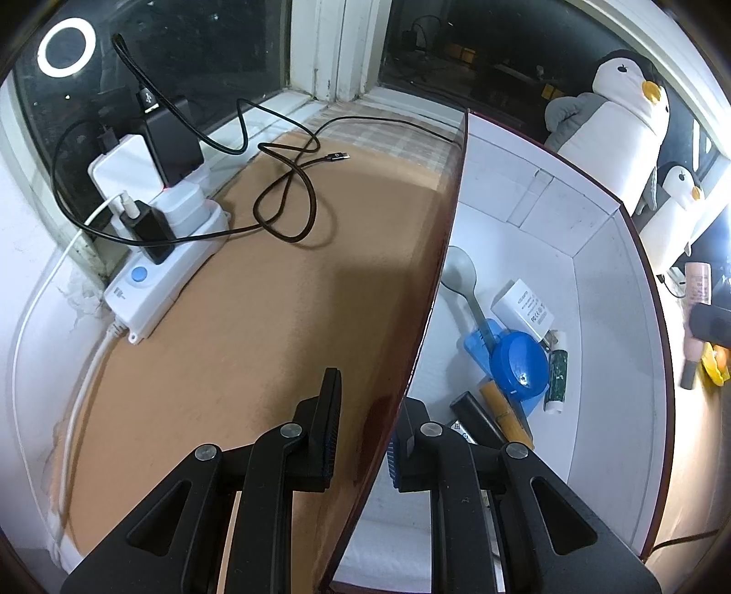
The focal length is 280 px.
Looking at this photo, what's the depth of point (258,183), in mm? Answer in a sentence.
From the viewpoint of this photo, point (258,183) is 254 mm away.
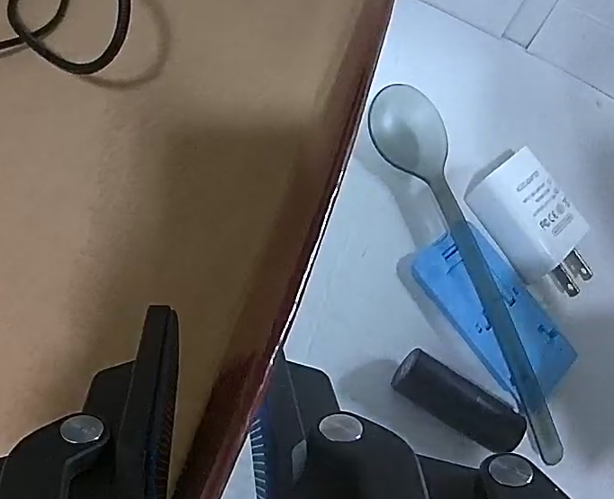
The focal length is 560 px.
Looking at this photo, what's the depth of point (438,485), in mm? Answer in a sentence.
From the viewpoint of this photo, point (438,485) is 79 mm away.
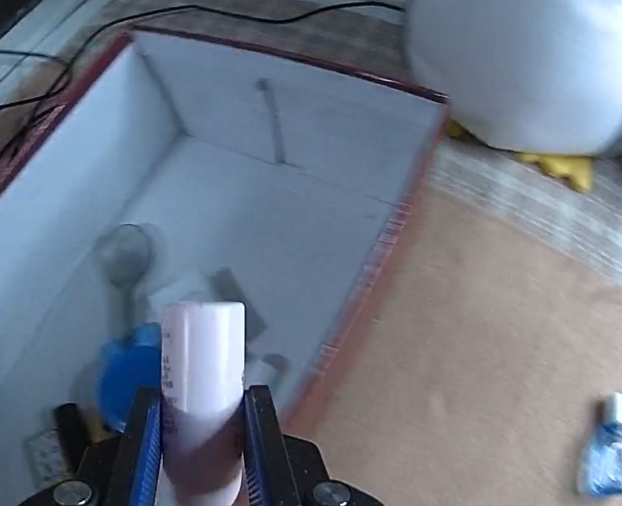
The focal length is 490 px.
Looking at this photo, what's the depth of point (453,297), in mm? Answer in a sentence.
From the viewpoint of this photo, point (453,297) is 276 mm away.
